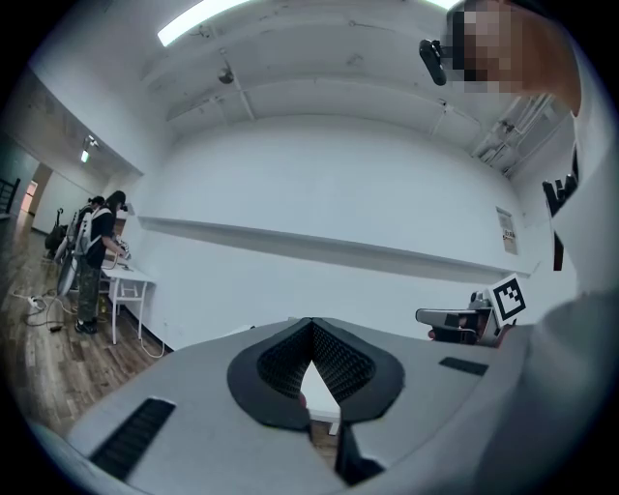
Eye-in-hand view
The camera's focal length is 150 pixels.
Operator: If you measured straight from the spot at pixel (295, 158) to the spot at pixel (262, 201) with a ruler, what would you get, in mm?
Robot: Estimated: 545 millimetres.
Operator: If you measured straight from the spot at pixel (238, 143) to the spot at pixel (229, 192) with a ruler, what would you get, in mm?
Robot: Estimated: 767 millimetres.
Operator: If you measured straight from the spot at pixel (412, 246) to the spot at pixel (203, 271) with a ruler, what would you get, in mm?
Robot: Estimated: 1846 millimetres.
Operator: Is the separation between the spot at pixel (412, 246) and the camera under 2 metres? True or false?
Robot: True.
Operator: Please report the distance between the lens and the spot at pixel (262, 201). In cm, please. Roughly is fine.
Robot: That's 117 centimetres.
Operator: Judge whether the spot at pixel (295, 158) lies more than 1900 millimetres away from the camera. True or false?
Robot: False.
